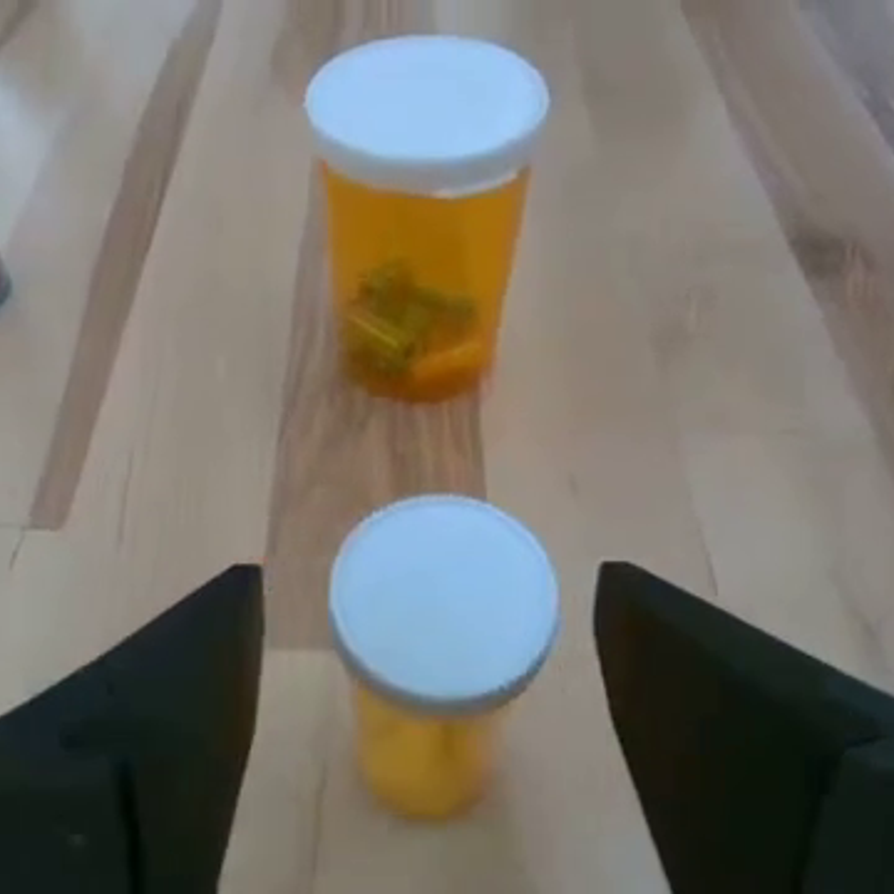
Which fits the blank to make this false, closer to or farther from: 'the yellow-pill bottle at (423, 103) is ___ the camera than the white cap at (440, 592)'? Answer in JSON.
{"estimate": "closer to"}

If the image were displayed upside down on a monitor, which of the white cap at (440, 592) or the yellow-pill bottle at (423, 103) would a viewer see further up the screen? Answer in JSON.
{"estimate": "the white cap"}

